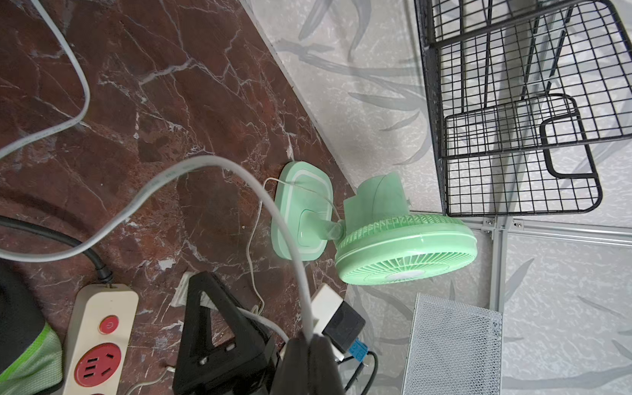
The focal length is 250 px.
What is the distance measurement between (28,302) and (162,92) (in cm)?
23.4

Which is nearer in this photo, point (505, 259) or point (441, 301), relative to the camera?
point (441, 301)

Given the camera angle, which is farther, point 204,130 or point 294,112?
point 294,112

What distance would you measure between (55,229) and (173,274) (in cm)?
13.0

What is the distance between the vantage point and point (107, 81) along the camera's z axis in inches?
10.32

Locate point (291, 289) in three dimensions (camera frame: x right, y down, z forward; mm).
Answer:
(-54, 185, 540)

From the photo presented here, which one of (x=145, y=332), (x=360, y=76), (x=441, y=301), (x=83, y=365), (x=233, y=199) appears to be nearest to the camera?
(x=83, y=365)

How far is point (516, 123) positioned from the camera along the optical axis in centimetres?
41.7

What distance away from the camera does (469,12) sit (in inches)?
12.89

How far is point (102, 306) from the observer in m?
0.239

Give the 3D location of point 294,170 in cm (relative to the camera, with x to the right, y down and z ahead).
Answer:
(-4.3, -4.9, 50.0)

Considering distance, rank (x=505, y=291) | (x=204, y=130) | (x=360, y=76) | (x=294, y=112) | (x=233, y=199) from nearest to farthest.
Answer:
(x=204, y=130) < (x=233, y=199) < (x=360, y=76) < (x=294, y=112) < (x=505, y=291)

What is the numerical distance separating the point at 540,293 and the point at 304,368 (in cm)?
79.4

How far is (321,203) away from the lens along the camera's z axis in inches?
23.20

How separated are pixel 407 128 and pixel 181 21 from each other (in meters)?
0.447

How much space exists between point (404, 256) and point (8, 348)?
1.292 feet

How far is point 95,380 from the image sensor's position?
0.235 metres

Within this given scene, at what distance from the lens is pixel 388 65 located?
46.1 cm

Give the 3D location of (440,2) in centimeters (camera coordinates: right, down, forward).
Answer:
(15.0, -22.2, 32.3)

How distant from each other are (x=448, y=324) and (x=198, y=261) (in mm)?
564

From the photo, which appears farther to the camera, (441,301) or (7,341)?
(441,301)

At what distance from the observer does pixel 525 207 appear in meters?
0.580

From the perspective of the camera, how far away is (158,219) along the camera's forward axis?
1.011 ft
